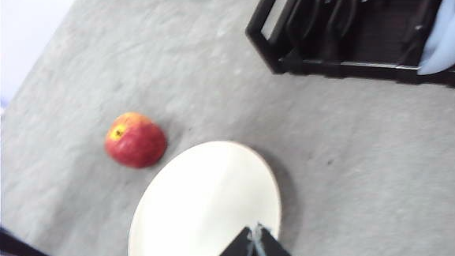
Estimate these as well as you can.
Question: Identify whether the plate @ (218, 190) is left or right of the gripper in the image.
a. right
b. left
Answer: b.

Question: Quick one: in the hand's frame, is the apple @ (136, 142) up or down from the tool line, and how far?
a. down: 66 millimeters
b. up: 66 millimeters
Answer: a.

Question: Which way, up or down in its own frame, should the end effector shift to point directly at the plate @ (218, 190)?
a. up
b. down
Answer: b.

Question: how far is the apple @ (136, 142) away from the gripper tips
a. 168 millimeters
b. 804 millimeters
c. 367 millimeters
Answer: c.

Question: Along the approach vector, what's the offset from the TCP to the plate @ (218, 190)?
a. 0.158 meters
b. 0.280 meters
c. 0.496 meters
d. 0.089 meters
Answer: b.

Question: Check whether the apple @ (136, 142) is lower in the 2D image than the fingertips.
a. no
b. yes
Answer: a.

